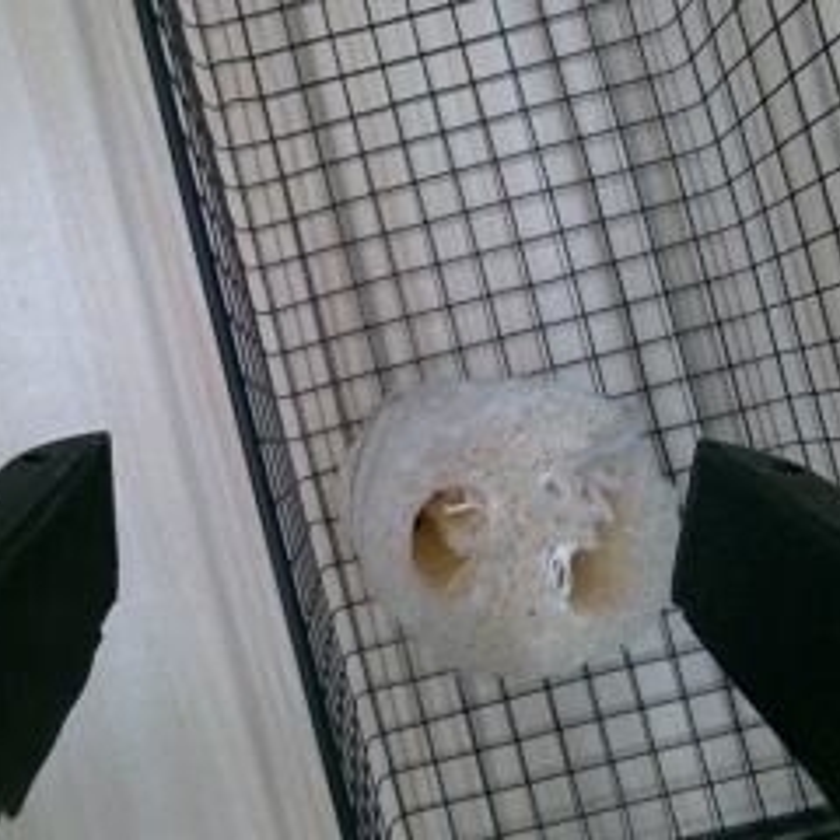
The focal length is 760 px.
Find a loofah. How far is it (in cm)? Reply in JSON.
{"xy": [509, 526], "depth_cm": 14.9}
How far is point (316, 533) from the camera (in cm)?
23.2
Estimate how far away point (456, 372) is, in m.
0.231
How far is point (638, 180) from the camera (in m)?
0.230
